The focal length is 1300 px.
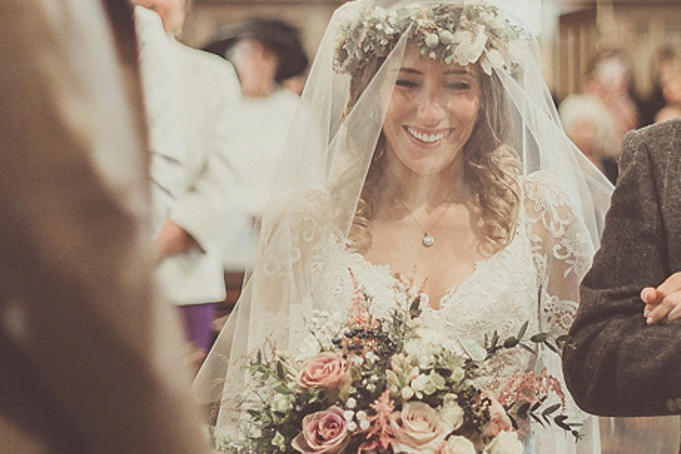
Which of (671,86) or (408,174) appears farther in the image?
(671,86)

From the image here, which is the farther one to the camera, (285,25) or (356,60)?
(285,25)

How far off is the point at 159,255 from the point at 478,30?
4.36 ft

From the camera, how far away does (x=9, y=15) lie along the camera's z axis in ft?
3.56

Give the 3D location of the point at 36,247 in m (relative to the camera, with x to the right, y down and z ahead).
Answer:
(-0.25, 0.02, 1.08)

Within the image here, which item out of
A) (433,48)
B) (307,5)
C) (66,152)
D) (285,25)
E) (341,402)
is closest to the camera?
(66,152)

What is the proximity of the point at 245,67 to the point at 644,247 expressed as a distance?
17.5 ft

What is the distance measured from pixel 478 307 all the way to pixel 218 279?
1386mm

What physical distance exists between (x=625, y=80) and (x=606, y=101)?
28 centimetres

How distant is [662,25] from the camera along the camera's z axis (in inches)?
452

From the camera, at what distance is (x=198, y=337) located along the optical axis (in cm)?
429

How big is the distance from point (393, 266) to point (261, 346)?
388mm

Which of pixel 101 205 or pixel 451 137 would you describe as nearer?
pixel 101 205

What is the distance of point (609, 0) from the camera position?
37.6 ft

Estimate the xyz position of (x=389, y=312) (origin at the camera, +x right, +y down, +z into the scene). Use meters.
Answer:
(0.11, 0.19, 2.88)

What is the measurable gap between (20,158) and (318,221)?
2229mm

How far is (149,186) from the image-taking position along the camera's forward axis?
131 cm

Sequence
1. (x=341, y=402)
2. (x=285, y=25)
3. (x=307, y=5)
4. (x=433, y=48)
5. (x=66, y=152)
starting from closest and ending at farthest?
(x=66, y=152) < (x=341, y=402) < (x=433, y=48) < (x=285, y=25) < (x=307, y=5)

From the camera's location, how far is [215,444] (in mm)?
3031

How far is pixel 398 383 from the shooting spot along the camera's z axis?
2.69 metres

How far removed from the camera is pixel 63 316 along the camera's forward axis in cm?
110

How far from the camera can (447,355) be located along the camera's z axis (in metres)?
2.72

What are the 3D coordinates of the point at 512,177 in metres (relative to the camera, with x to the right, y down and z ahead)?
(0.44, -0.13, 3.32)
